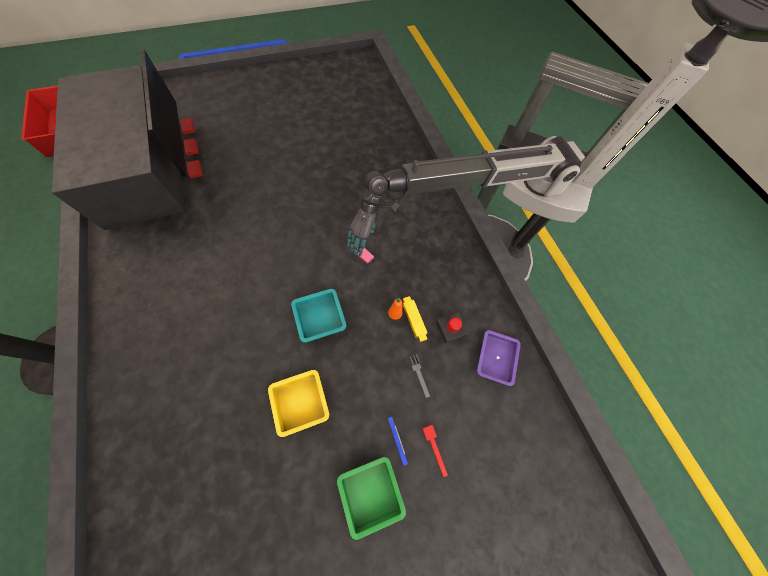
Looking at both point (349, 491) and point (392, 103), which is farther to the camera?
point (392, 103)

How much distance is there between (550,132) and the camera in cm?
285.8

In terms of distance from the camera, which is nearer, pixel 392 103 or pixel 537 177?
pixel 537 177

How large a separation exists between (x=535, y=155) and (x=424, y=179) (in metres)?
0.47

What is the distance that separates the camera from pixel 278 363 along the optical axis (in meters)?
1.09

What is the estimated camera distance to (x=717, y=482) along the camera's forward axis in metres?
1.79

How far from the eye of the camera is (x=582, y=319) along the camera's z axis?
2140mm

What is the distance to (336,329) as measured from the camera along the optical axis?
1.10 m

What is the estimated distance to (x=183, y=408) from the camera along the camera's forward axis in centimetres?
101.8

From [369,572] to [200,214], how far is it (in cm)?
143.1

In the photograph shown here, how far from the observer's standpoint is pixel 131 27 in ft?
10.11

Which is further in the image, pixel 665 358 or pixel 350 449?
pixel 665 358

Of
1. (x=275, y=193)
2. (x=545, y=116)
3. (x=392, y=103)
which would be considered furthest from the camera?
(x=545, y=116)

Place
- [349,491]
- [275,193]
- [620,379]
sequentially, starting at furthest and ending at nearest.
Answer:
1. [620,379]
2. [275,193]
3. [349,491]

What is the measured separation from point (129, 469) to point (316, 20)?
4244 millimetres

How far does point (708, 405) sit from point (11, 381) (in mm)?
4280

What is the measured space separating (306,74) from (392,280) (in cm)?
133.8

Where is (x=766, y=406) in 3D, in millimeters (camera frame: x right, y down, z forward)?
(2478, 768, 1974)

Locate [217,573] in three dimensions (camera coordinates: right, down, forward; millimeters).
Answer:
(-470, 806, 860)

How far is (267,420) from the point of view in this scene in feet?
3.34

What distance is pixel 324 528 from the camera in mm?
913

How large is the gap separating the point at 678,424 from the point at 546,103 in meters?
2.91

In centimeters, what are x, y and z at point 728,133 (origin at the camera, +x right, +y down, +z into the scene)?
(319.7, -143.4, 282.8)
